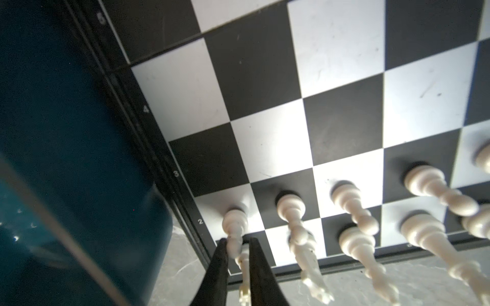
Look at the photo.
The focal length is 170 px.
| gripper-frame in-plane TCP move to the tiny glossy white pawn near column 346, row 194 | 59 mm right, then 25 mm up. |
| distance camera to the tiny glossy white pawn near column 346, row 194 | 93 mm. |
